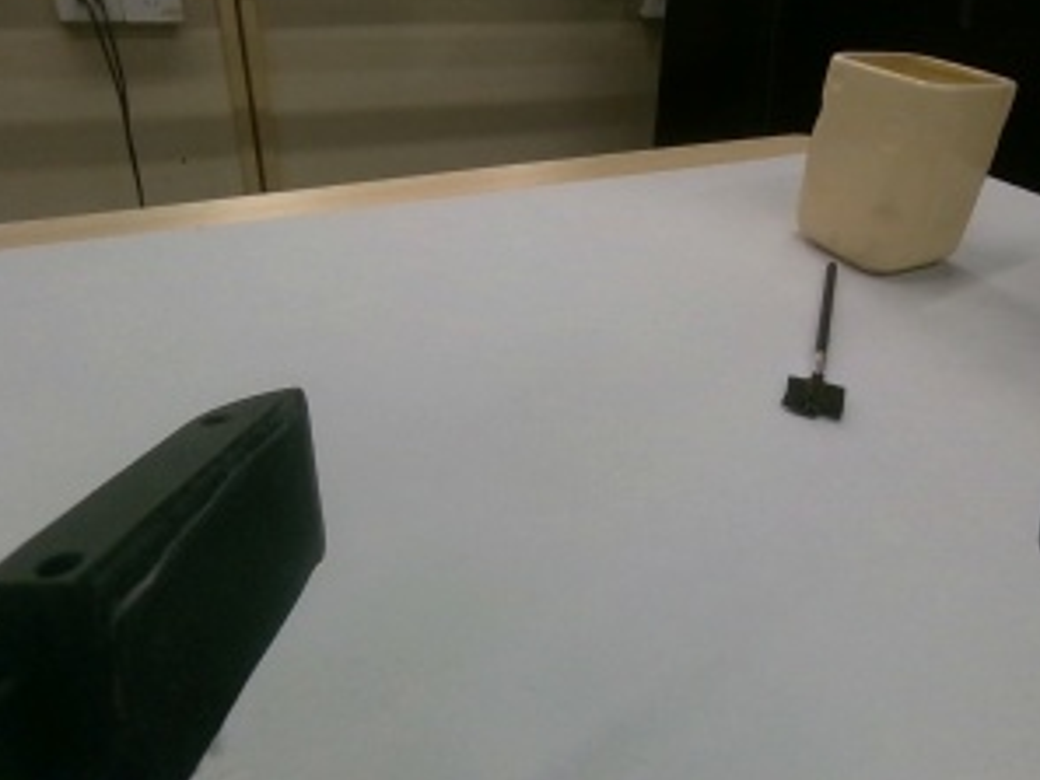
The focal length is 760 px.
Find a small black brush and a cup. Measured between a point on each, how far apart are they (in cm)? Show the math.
Small black brush: at (817, 355), depth ≈ 35.0 cm
Cup: at (908, 159), depth ≈ 40.3 cm
Difference across the image ≈ 12.3 cm
Depth difference = 40.3 - 35.0 = 5.3 cm
Distance = √(difference across the image² + depth difference²) = √(12.3² + 5.3²) = 13.4 cm
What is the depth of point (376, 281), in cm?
37.6
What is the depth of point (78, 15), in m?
1.15
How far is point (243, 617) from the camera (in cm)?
7.3
